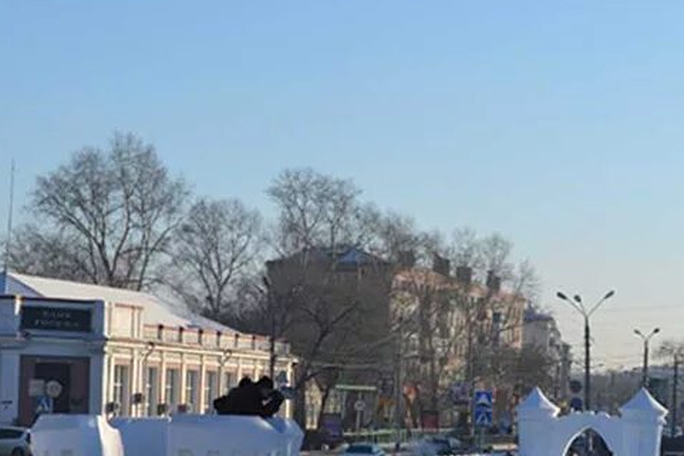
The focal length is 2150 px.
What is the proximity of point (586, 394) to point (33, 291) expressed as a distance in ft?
66.5

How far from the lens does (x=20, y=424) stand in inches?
2851

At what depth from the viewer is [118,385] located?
78024 millimetres

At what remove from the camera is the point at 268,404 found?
16819mm

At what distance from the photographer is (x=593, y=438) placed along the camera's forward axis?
182 feet

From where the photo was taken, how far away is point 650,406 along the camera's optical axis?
50.0m

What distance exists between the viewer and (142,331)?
80347 mm

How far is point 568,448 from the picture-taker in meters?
52.1

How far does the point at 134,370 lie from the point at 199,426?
63360 millimetres

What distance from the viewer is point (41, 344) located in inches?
2925

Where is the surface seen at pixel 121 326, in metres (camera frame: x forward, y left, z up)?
(77.99, 7.91, -3.52)

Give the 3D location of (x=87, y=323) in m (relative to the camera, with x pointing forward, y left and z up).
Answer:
(75.09, 8.79, -3.29)

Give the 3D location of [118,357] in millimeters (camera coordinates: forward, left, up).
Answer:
(77508, 7959, -4619)

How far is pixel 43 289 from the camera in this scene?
79.9m
